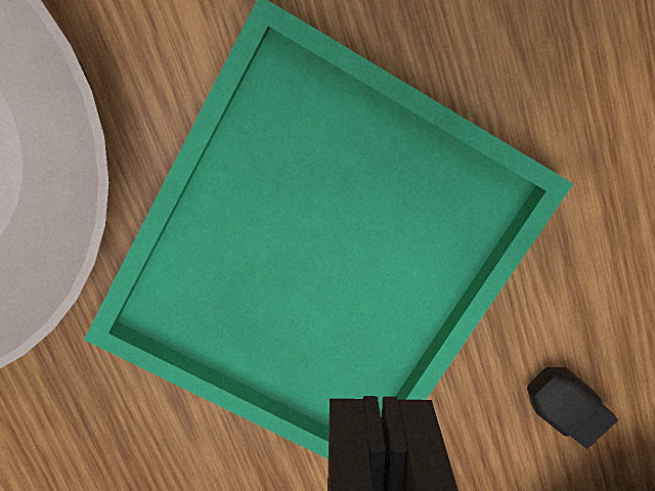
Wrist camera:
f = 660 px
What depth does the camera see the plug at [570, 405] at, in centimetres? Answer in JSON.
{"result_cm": 23}
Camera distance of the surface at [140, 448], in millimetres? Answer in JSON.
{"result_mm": 249}
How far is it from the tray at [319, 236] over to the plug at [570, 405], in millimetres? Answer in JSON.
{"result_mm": 106}
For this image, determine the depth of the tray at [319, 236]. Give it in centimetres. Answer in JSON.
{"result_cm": 22}
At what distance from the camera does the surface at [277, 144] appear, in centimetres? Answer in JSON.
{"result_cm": 21}
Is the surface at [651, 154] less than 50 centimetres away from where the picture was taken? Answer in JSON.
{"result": true}
